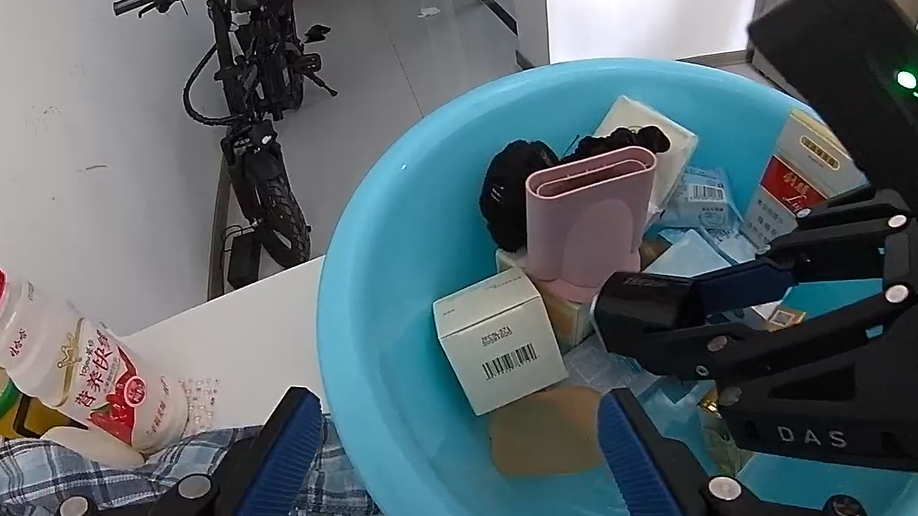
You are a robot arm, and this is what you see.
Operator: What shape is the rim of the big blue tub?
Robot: The rim of the tub is rounded.
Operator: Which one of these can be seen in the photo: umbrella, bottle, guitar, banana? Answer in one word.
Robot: Bottle
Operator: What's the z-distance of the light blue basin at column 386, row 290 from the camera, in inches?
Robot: About 7.7 in
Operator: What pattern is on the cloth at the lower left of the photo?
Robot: The cloth has a plaid pattern.
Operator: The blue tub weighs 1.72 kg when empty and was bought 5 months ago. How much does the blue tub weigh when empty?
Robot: 1.72 kg
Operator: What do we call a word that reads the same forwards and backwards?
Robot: A word that reads the same both ways is called a palindrome.
